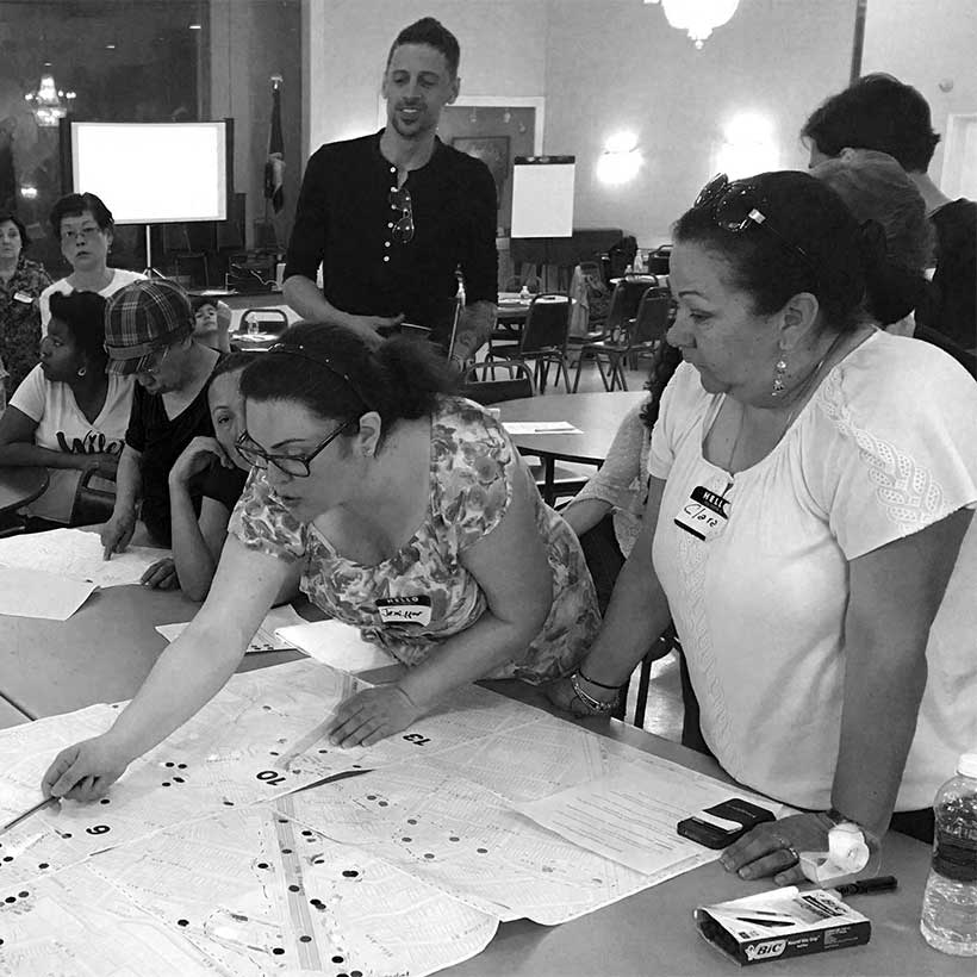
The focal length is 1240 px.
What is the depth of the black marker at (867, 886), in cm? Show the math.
Edges: (835, 891), (898, 882)
Real span parallel to the image plane ≈ 6.6 cm
Apparent span = √((898 - 835)² + (891 - 882)²) = 64 px
Depth = focal length · real span / apparent span = 1240 · 6.6 / 64 = 127.9 cm
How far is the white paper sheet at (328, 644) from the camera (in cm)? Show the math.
Edges: (275, 631), (395, 663)
Real span parallel to the image plane ≈ 20.8 cm
Apparent span = √((395 - 275)² + (663 - 631)²) = 124 px
Depth = focal length · real span / apparent span = 1240 · 20.8 / 124 = 208.0 cm
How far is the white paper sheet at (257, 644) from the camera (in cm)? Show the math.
Edges: (167, 641), (304, 620)
Real span parallel to the image plane ≈ 24.2 cm
Apparent span = √((304 - 167)² + (641 - 620)²) = 139 px
Depth = focal length · real span / apparent span = 1240 · 24.2 / 139 = 215.9 cm
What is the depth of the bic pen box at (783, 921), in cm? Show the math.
Edges: (706, 941), (860, 913)
Real span parallel to the image plane ≈ 15.2 cm
Apparent span = √((860 - 706)² + (941 - 913)²) = 157 px
Depth = focal length · real span / apparent span = 1240 · 15.2 / 157 = 120.1 cm
